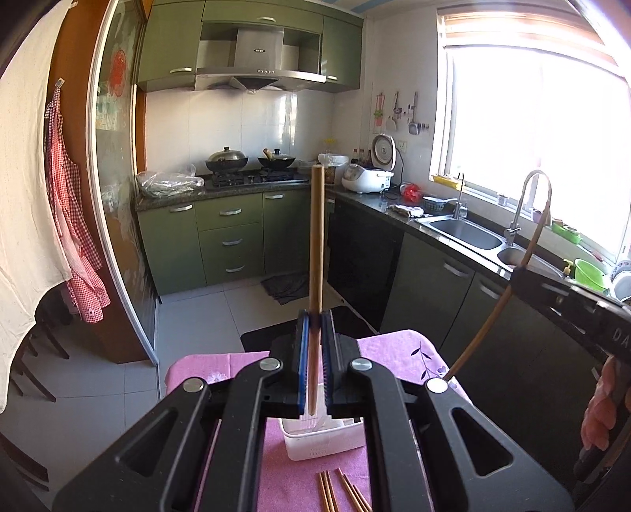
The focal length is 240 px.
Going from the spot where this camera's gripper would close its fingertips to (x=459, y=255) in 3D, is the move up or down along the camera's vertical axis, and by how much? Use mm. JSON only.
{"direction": "up", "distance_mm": 47}

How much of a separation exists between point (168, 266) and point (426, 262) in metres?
1.616

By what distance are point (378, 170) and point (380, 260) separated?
63.1 cm

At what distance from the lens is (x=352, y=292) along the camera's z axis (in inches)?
62.27

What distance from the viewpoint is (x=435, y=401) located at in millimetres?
55

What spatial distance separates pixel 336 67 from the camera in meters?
1.516

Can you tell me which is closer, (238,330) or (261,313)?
(238,330)

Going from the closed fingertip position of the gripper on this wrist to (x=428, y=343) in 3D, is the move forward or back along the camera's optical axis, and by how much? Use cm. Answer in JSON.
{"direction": "forward", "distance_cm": 38.8}

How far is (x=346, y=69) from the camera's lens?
5.111 ft

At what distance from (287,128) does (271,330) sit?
171.5cm

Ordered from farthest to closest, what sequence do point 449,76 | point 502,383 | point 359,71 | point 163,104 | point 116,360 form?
point 359,71 → point 163,104 → point 449,76 → point 116,360 → point 502,383

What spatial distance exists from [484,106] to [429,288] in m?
1.261

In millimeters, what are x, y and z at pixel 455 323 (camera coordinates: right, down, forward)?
(606, 280, 881)

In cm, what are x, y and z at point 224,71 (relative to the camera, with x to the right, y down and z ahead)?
(-58.2, -123.1, 117.2)

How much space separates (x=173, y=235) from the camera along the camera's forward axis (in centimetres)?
143.2

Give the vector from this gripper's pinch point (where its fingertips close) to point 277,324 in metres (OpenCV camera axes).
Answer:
(-0.240, 0.407, 1.434)

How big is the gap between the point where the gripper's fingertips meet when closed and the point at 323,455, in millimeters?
308

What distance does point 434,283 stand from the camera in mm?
962

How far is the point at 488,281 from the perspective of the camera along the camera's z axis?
716 mm

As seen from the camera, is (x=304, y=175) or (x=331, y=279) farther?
(x=304, y=175)

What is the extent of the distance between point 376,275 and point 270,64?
5.540ft

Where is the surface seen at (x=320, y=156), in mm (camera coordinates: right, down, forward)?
(56, -745, 1665)

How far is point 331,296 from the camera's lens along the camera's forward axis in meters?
1.825

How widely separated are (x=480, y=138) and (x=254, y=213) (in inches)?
64.55

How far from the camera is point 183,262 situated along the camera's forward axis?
61.15 inches

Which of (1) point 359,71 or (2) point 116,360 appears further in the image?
(1) point 359,71

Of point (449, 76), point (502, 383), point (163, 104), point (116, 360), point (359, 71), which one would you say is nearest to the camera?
point (502, 383)
